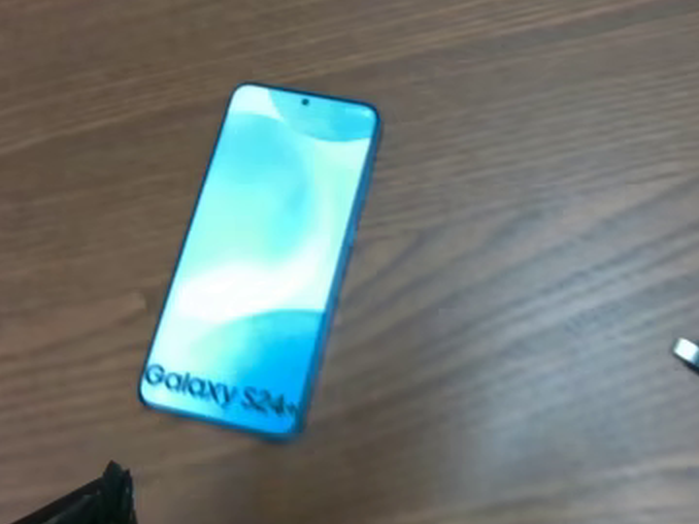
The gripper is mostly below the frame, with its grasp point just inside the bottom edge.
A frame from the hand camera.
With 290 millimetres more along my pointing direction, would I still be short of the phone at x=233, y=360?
nope
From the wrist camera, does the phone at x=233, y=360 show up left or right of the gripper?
Left, judging by the image.
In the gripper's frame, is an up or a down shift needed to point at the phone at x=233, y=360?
It's down.
